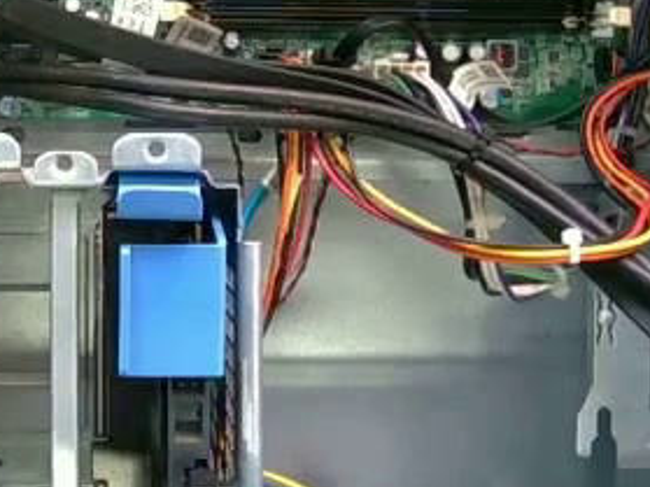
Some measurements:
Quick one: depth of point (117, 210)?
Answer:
about 17.4 centimetres
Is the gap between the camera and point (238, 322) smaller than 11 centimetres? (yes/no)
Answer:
no
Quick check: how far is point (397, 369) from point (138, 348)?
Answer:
about 18.9 centimetres
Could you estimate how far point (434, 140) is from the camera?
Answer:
about 27.2 centimetres
